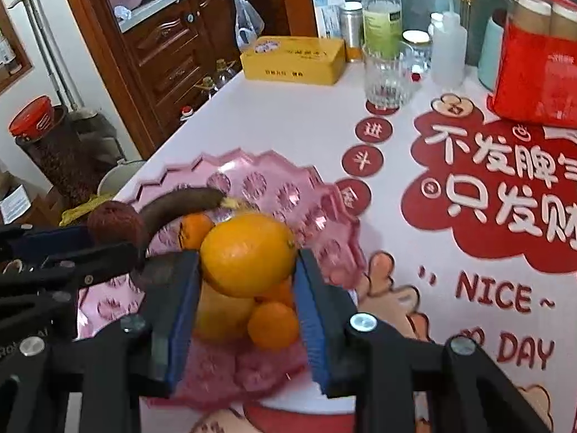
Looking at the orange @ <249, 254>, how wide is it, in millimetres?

35 mm.

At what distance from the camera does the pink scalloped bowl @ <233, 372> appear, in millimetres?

245 mm.

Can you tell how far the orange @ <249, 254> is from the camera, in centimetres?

11.0 cm.

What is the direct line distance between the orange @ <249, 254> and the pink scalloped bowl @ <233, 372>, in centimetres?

19.4 cm.

